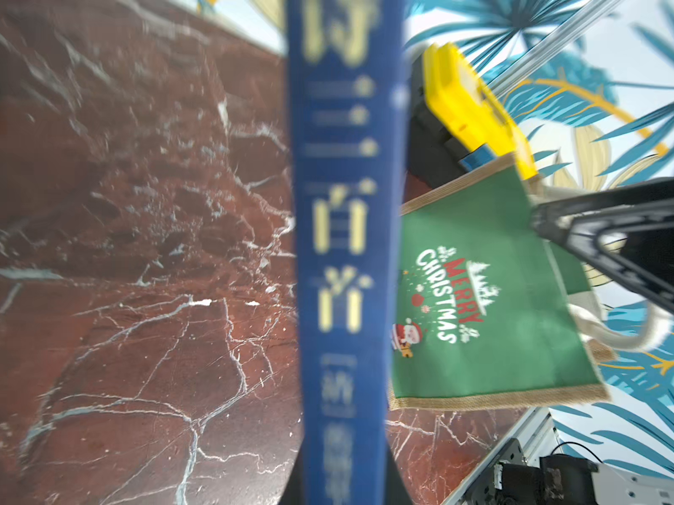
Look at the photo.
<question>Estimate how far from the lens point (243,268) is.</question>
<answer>roughly 334 mm</answer>
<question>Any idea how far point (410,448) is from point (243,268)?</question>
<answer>roughly 325 mm</answer>
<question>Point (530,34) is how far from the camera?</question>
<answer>roughly 646 mm</answer>
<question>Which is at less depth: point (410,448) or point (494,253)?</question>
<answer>point (494,253)</answer>
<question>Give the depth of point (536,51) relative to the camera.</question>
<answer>roughly 684 mm</answer>
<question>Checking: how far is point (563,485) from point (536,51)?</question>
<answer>roughly 842 mm</answer>
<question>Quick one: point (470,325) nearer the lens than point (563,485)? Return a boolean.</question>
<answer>true</answer>
